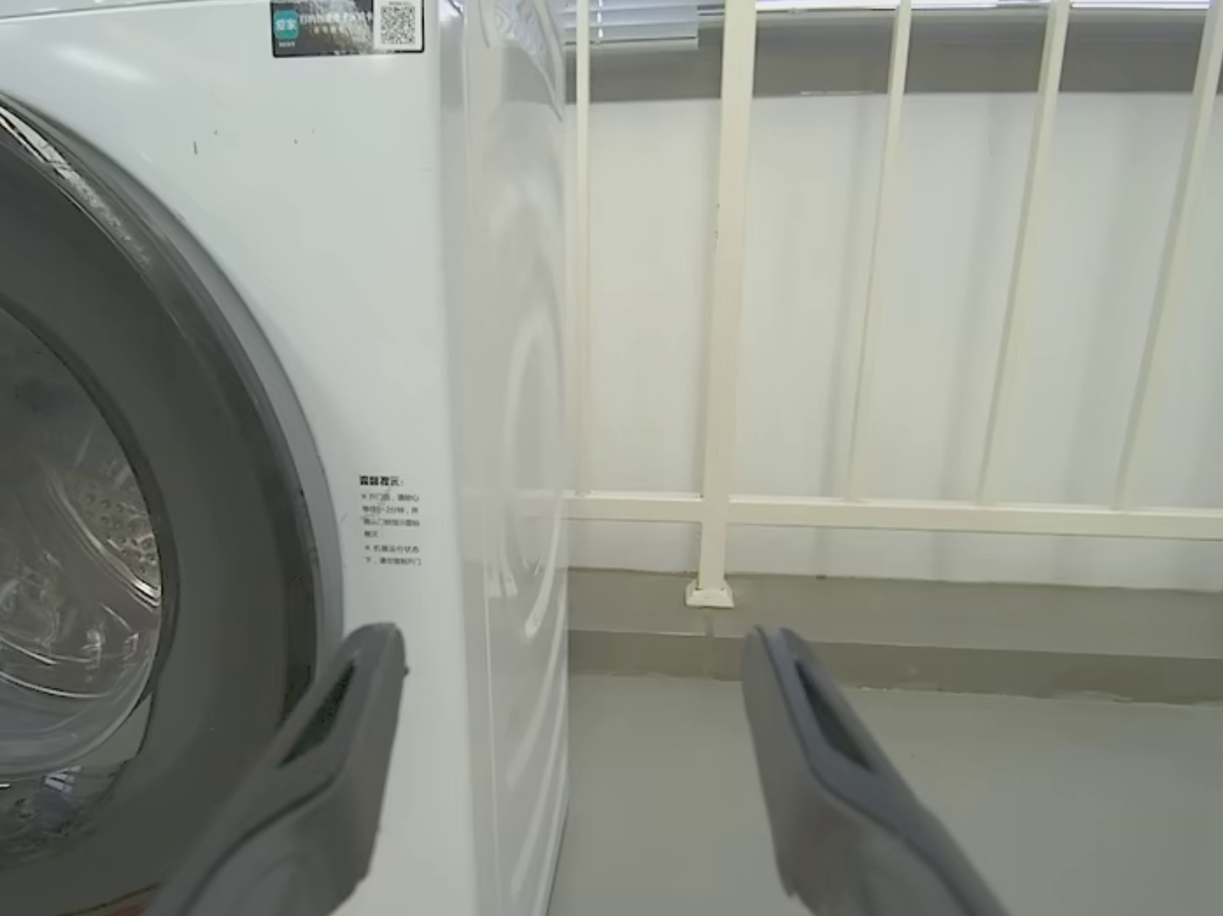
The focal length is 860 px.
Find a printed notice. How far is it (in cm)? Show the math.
Location: (386, 500)
Endpoints: (390, 475), (390, 566)
Apparent size = 566 − 475 = 91 px
Actual size ≈ 4.6 cm
Distance from the camera = focal length × actual size / apparent size = 860 × 4.6 / 91 = 43.5 cm
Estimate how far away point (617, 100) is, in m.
1.15
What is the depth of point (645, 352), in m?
1.24
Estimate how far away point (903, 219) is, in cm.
116.0
